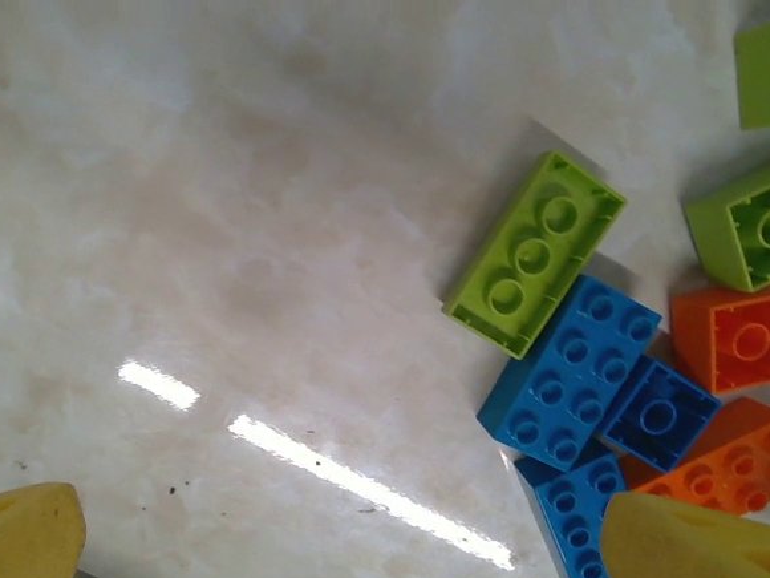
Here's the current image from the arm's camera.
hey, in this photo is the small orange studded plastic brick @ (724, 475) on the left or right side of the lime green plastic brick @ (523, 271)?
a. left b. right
b
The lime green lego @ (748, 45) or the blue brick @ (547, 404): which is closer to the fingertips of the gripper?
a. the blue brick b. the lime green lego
a
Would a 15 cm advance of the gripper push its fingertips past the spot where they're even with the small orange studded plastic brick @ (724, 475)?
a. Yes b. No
a
